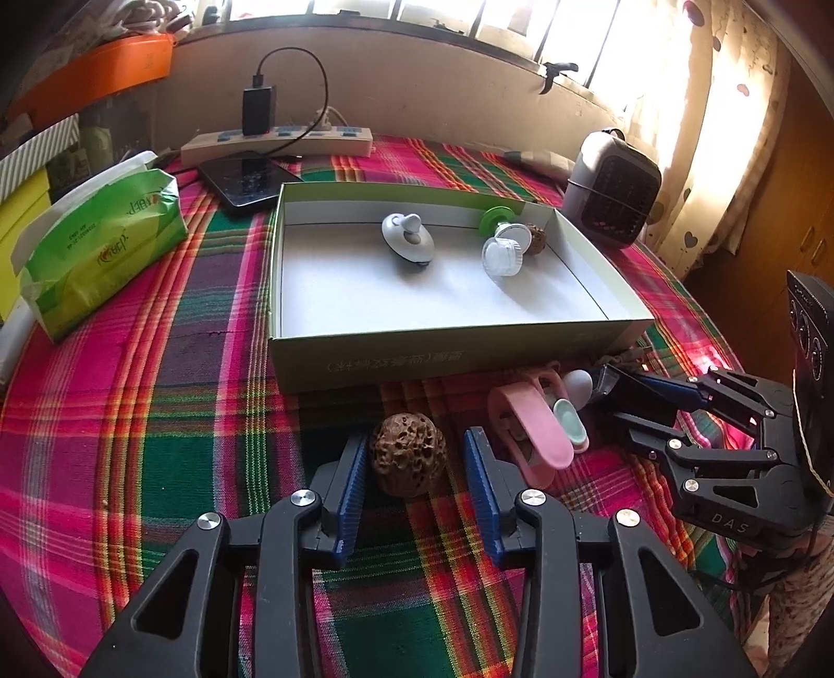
For the wrinkled brown walnut located at column 540, row 239 to get to the power strip, it must be dragged across the image to the left.
In the photo, the wrinkled brown walnut located at column 540, row 239 appears, relative to the brown pitted walnut located at column 406, row 446, more to the right.
In this photo, the way the wrinkled brown walnut located at column 540, row 239 must go, left or right, to reach the green-rimmed cardboard box located at column 354, row 314 is left.
